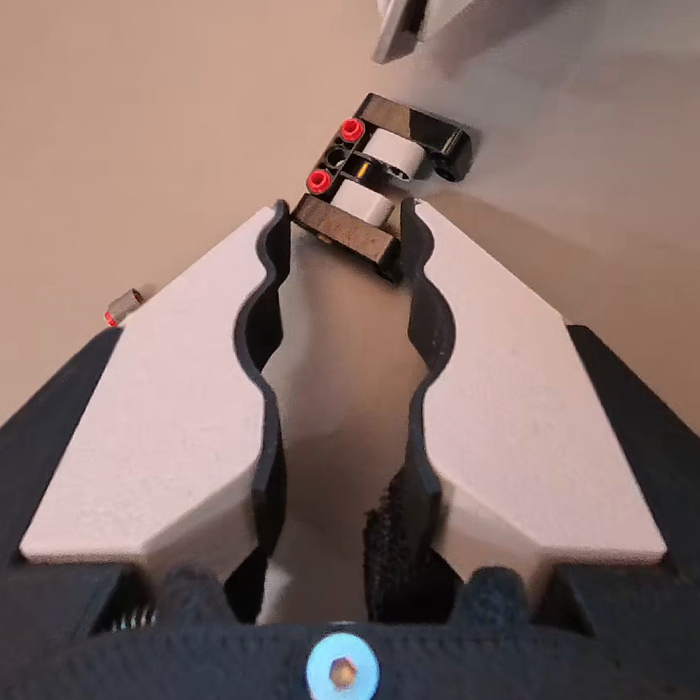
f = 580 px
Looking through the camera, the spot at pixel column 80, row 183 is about 17 cm away.
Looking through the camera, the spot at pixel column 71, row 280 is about 17 cm away.
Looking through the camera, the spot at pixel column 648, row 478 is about 7 cm away.
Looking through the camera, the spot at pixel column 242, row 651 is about 5 cm away.
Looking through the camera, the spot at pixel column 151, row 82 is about 17 cm away.
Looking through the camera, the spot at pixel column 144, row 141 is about 17 cm away.
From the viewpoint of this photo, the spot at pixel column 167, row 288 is 10 cm away.
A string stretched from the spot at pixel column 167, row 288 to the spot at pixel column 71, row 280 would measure 8 cm.
